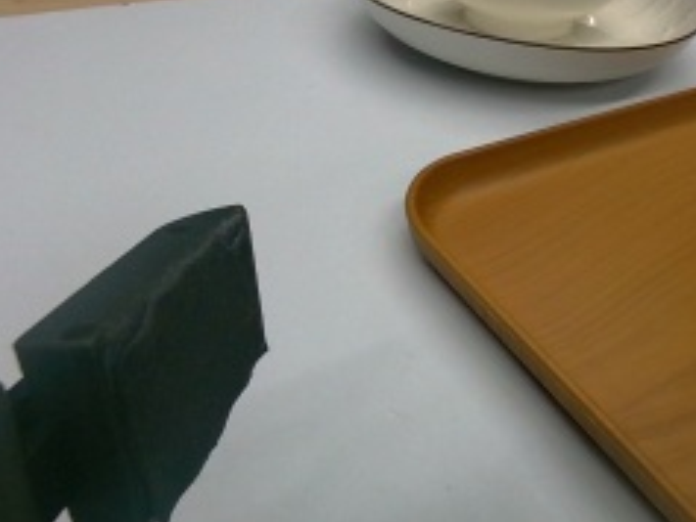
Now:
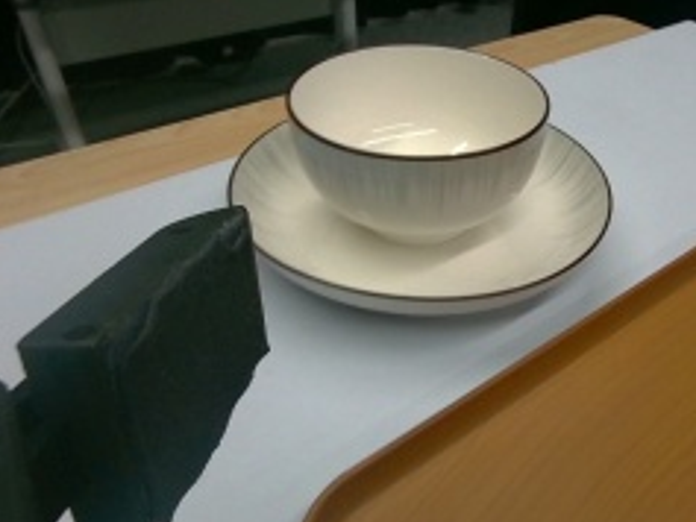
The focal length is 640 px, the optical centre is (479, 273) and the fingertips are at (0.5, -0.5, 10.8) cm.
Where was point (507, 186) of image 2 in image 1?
out of view
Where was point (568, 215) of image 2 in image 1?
[663, 29]
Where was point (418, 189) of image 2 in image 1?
out of view
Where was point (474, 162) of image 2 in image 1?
out of view
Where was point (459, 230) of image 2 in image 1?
[562, 14]
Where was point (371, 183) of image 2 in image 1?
out of view
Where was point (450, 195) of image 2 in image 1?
out of view
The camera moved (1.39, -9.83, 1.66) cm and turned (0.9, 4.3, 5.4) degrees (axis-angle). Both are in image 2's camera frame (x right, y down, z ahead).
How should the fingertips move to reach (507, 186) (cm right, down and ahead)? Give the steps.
In image 1: out of view, so can't triangulate
Depth by eye ≈ 27.0 cm
Right of the camera = (x - centre x) · depth / focal length = (507 - 479) · 27.0 / 640 = 1.2 cm
Down from the camera = (y - centre y) · depth / focal length = (186 - 273) · 27.0 / 640 = -3.7 cm
Offset = (right, down, depth) - fingertips = (1.2, -3.7, 27.0) - (0.5, -0.5, 10.8) = (0.7, -3.2, 16.2) cm
Would closing now pinch that exact spot? no
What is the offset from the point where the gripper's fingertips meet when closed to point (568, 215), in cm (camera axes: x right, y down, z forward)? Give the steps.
In image 1: (663, 29)
Lens distortion: small
Corrected for the turn = (663, 29) rotated by (-0.9, -4.3, -5.4) degrees = (589, 31)
Disparity in y = 31 - 215 = -184 px
Pixels from centre = 31 - 273 = -242 px
Depth = (focal length · move down - pixels from centre · move ahead) / disparity = (640 · (-9.83) - (-242) · 1.66) / (-184) = (-6291.2 - (-401.72)) / (-184) = -5889.48 / (-184) = 32.0 cm
Right of the camera = (x - centre x) · depth / focal length = (568 - 479) · 32.0 / 640 = 4.5 cm
Down from the camera = (y - centre y) · depth / focal length = (215 - 273) · 32.0 / 640 = -2.9 cm
Offset = (right, down, depth) - fingertips = (4.5, -2.9, 32.0) - (0.5, -0.5, 10.8) = (4.0, -2.4, 21.2) cm
Would closing now pinch that exact spot? no
